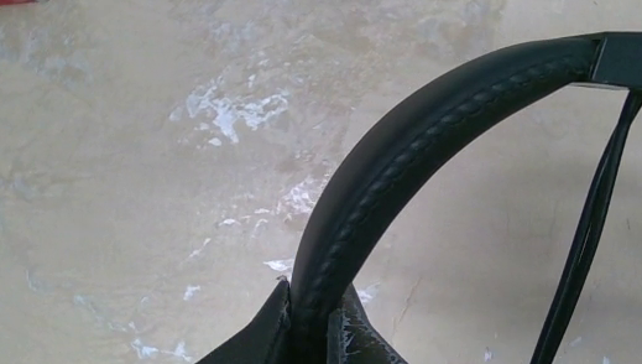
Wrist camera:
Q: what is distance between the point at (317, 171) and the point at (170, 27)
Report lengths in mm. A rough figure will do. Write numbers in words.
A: One hundred thirty-nine millimetres.
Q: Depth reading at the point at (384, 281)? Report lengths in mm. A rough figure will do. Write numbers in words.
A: Three hundred thirty-one millimetres.
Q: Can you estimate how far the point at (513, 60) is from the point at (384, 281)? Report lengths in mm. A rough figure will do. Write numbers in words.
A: Two hundred forty-one millimetres.
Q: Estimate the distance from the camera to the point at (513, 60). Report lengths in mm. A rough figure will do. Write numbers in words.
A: One hundred six millimetres.
